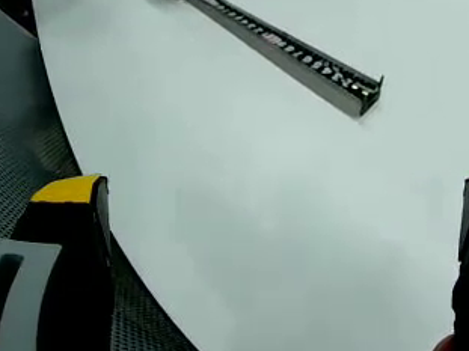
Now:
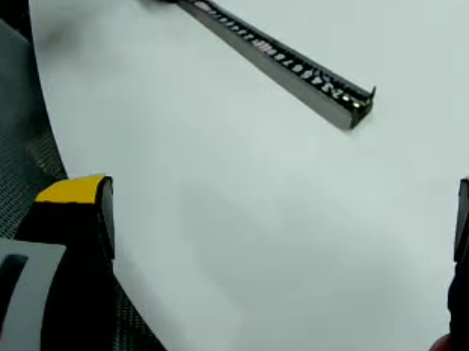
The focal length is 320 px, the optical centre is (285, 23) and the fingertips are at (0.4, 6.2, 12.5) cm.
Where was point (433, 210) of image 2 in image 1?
[436, 209]
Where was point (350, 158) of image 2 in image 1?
[357, 149]
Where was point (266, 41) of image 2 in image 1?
[275, 34]
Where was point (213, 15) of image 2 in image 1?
[221, 10]
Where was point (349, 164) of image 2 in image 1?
[355, 155]
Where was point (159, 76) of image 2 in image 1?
[168, 68]
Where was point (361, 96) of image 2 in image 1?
[370, 85]
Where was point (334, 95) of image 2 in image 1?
[343, 84]
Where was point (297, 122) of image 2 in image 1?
[305, 112]
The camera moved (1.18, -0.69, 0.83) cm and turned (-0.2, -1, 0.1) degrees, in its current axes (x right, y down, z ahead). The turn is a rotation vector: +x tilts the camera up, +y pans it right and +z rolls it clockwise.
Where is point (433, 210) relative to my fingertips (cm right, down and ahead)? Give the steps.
Match in image 1: (436, 209)
Lens distortion: too large to triangulate
Estimated depth ≈ 15.0 cm
Right of the camera ≈ 8.7 cm
Down from the camera ≈ 11.0 cm
From the fingertips = (right, down, depth) - fingertips = (8.7, 11.0, 15.0) - (0.4, 6.2, 12.5) = (8.3, 4.8, 2.5) cm
Between the fingers? no
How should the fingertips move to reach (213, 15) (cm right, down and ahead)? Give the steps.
Match in image 1: (221, 10)
Lens distortion: small
Without the rotation = (221, 10) rotated by (0.2, 1, -0.1) degrees = (227, 9)
Disparity in x = 227 - 213 = 14 px
Pixels from centre = 227 - 285 = -58 px
Depth = (focal length × move right - pixels from centre × move ahead) / disparity = (320 × 1.18 - (-58) × 0.83) / 14 = (377.6 - (-48.14)) / 14 = 425.74 / 14 = 30.4 cm
Right of the camera = (x - centre x) × depth / focal length = (213 - 285) × 30.4 / 320 = -6.8 cm
Down from the camera = (y - centre y) × depth / focal length = (15 - 23) × 30.4 / 320 = -0.8 cm
From the fingertips = (right, down, depth) - fingertips = (-6.8, -0.8, 30.4) - (0.4, 6.2, 12.5) = (-7.2, -7.0, 17.9) cm
Between the fingers? no
